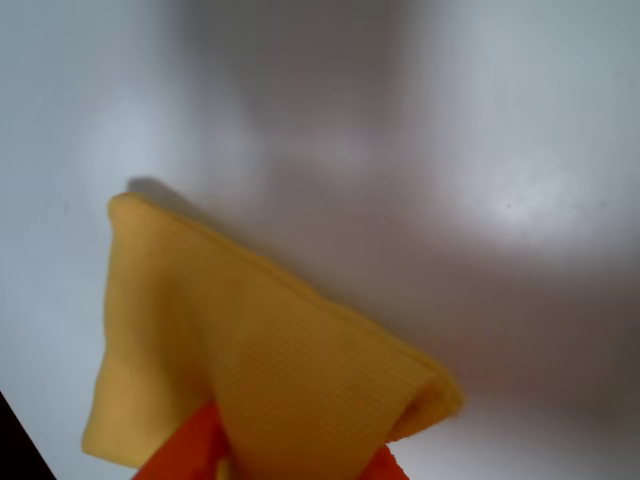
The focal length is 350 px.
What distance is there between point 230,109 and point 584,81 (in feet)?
0.28

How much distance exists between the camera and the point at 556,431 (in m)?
0.12

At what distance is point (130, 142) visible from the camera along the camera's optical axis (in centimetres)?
10.2

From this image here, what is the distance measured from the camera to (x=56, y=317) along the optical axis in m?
0.13

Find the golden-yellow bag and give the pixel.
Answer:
(270, 361)

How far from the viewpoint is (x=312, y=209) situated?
10.2 cm

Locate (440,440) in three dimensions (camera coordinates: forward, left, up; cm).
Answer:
(12.5, -4.4, -7.0)

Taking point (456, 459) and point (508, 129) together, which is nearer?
point (508, 129)

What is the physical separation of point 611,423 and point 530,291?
5.8cm

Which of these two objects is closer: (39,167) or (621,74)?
(621,74)

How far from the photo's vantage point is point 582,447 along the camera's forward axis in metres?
0.12

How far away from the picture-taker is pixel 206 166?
102mm

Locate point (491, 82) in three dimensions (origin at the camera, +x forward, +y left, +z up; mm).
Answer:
(82, -41, 38)

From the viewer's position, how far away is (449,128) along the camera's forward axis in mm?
87

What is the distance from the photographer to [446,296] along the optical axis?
0.10 m

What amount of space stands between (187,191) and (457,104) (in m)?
0.08

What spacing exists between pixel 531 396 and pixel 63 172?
0.542ft

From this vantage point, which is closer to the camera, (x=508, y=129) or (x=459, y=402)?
(x=508, y=129)
